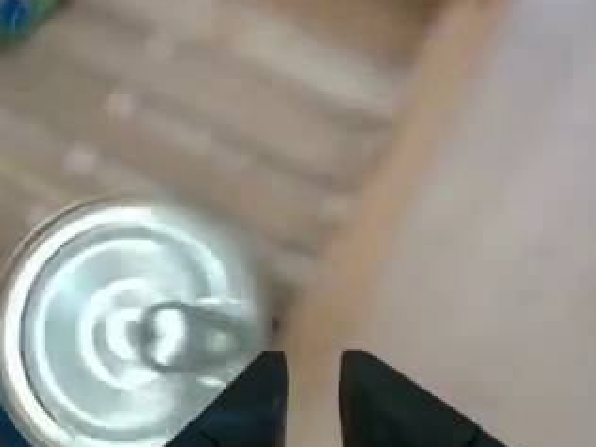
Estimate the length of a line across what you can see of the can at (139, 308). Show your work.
Actual span ≈ 7.7 cm
Edges: (6, 404), (236, 240)
Span in the image = √((236 - 6)² + (404 - 240)²) = 282 px
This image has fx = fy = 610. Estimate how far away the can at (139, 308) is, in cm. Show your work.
Depth = focal length · actual span / span in the image = 610 · 7.7 / 282 = 16.7 cm
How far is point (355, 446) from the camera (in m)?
0.092
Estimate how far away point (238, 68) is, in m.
0.218
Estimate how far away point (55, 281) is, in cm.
16.7
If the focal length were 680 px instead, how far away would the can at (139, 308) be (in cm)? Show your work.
Depth = focal length · actual span / span in the image = 680 · 7.7 / 282 = 18.6 cm
